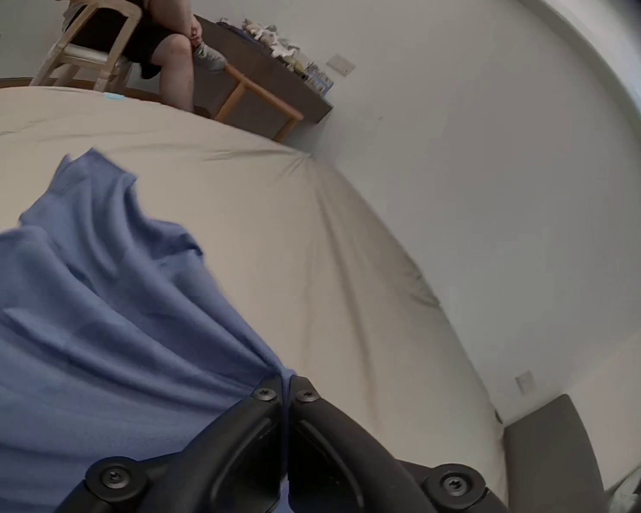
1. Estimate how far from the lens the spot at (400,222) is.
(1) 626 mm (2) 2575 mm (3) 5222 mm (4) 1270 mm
4
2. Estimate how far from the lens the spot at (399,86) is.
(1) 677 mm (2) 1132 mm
2
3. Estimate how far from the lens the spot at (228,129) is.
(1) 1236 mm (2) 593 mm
2
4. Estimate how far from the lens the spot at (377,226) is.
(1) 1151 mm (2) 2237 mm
1
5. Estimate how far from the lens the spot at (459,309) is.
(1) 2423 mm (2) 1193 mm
2
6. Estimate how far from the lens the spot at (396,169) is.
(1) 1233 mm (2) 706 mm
1
